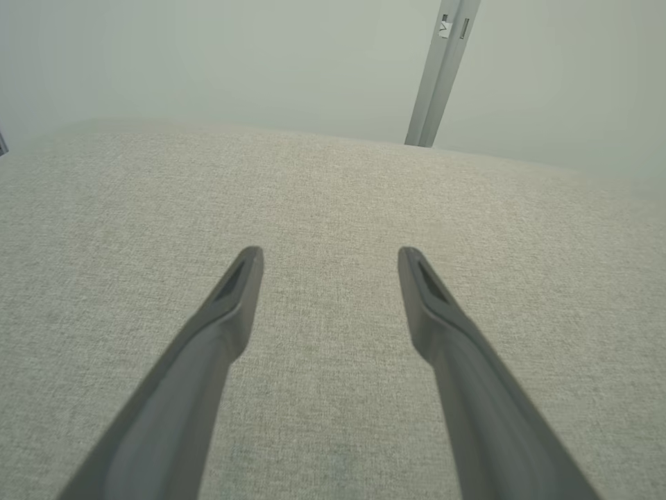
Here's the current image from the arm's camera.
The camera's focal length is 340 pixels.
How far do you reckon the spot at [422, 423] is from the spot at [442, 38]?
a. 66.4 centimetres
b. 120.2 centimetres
a. 66.4 centimetres
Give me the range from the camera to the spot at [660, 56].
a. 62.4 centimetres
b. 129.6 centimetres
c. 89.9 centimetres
a. 62.4 centimetres
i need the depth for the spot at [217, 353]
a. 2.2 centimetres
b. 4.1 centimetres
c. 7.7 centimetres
c. 7.7 centimetres
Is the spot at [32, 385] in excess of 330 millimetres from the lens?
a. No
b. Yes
a. No
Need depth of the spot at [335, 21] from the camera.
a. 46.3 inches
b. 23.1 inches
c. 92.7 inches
b. 23.1 inches
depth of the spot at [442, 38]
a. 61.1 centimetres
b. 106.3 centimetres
a. 61.1 centimetres
